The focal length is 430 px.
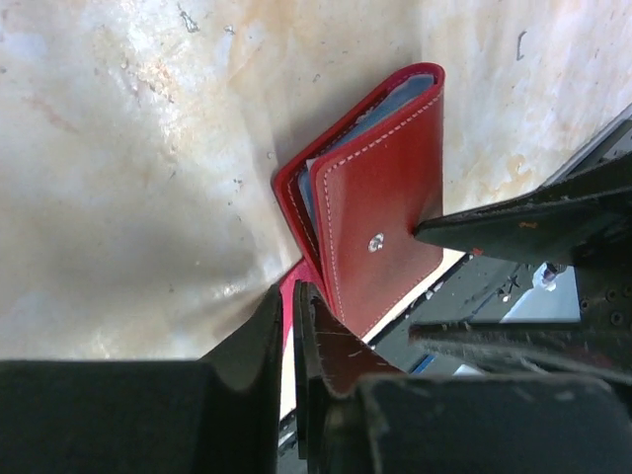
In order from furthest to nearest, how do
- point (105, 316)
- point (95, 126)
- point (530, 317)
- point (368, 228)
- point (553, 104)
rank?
1. point (530, 317)
2. point (553, 104)
3. point (368, 228)
4. point (105, 316)
5. point (95, 126)

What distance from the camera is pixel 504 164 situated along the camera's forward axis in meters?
0.27

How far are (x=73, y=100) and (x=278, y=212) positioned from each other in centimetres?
7.4

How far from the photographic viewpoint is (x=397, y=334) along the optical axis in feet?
0.85

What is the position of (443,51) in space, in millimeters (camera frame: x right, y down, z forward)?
(53, -77, 180)

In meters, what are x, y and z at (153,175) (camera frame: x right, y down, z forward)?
(-0.043, -0.016, 0.111)

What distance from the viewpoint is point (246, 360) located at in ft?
0.26

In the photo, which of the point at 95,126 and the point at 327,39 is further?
the point at 327,39

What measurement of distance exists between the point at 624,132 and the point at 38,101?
486mm

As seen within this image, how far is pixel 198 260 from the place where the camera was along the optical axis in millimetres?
133

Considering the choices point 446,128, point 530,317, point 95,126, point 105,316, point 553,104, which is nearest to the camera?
point 95,126

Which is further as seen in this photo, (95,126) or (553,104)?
(553,104)

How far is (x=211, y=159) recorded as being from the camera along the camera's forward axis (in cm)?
12.2

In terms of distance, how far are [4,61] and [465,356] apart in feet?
0.57

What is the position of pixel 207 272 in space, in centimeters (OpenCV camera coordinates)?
(-3.5, 1.1, 13.8)

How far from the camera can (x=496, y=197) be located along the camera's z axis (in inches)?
11.15

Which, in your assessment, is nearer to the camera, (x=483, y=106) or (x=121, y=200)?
(x=121, y=200)

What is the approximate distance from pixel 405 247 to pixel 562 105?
0.19 metres

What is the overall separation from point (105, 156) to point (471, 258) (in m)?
0.25

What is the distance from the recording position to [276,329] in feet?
0.34

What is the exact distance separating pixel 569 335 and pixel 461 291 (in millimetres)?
161

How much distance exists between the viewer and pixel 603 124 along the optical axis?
0.39 meters

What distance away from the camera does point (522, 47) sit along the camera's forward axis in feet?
0.74
